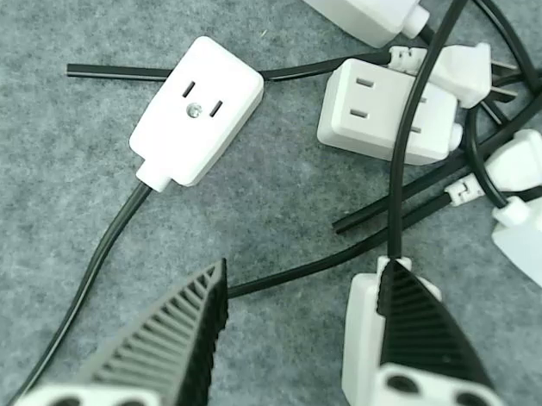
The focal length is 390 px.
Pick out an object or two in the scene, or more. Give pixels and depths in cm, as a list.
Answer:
- plug (464, 65): 12.8 cm

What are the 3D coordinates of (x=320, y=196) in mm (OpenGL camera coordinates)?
(17, 2, -137)

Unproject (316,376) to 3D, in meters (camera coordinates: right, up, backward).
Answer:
(0.016, -0.061, -0.140)

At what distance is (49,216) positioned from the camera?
129 millimetres

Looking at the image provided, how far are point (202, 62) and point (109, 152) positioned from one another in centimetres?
4.2

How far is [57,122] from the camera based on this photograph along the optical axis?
127 mm

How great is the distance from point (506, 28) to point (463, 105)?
3.4cm

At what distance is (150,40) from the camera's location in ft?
0.421

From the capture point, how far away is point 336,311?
139 millimetres

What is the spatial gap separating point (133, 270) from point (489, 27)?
0.496 feet

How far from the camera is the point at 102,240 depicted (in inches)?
4.97

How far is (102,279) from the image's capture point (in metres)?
0.130

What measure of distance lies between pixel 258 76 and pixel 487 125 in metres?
0.085

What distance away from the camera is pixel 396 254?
0.128 meters

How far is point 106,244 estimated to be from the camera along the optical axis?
0.414 ft
